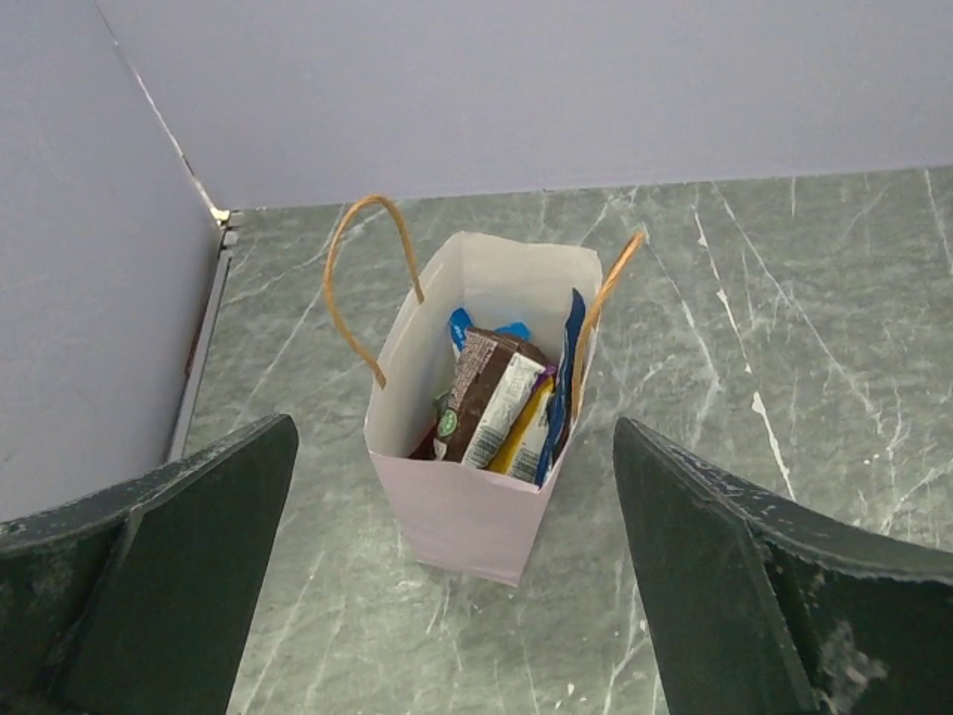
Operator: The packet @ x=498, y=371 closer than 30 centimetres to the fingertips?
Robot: Yes.
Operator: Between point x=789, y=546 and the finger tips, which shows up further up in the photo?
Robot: The finger tips.
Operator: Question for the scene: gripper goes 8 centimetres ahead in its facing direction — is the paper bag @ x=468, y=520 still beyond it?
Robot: No.
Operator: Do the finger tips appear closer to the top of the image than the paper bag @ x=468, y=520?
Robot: Yes.
